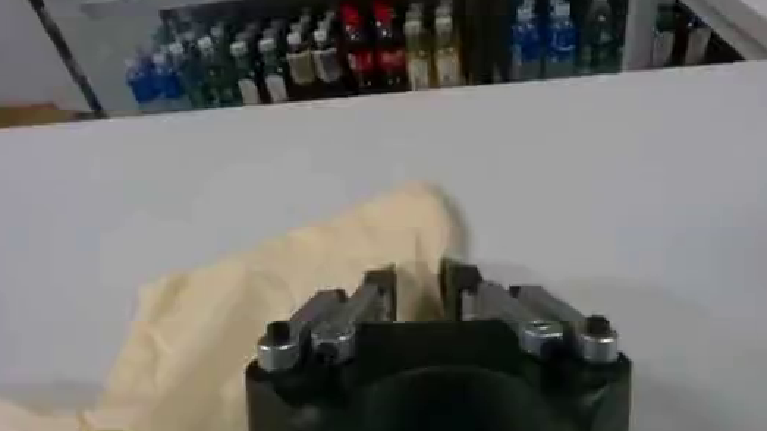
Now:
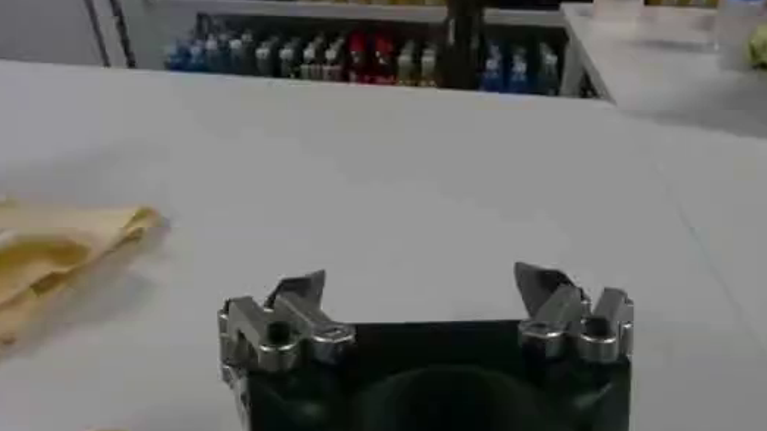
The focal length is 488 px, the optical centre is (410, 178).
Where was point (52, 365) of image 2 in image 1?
out of view
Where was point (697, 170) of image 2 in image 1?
out of view
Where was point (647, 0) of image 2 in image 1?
out of view
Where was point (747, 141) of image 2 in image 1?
out of view
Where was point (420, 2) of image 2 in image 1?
out of view
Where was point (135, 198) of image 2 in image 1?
out of view
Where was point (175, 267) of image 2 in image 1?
out of view
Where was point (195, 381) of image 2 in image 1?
out of view
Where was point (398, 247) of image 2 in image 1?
out of view
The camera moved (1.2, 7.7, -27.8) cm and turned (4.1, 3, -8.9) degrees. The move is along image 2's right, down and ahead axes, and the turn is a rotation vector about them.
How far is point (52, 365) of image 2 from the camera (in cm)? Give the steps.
Same point in image 1: out of view, so can't triangulate
Depth ≈ 28.4 cm
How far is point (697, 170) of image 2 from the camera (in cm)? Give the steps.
Same point in image 1: out of view, so can't triangulate
Depth ≈ 49.1 cm
